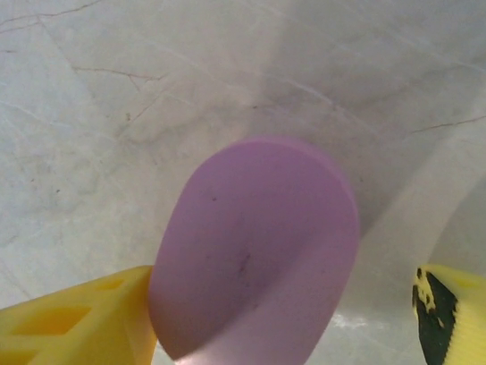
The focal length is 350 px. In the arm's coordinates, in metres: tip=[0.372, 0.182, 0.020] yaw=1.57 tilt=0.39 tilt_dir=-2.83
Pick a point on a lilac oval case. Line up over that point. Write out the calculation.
Lilac oval case: pixel (255, 249)
Spot straight below the gripper: (287, 284)
Error right in the picture: about -0.004 m
Error up in the picture: about 0.015 m
Picture right, in the arm's axes = (cos(yaw), sin(yaw)) = (cos(1.57), sin(1.57)) = (0.001, 1.000)
Picture up, in the arm's axes = (-sin(yaw), cos(yaw)) = (-1.000, 0.001)
Move = error right * picture right + error up * picture up = -0.004 * (0.001, 1.000) + 0.015 * (-1.000, 0.001) = (-0.015, -0.004) m
Target = tip + move = (0.372, 0.182) + (-0.015, -0.004) = (0.357, 0.178) m
Distance to move = sqrt((-0.015)^2 + (-0.004)^2) = 0.016 m
Lined up before moving (within 0.02 m)? 0.016 < 0.02, so yes
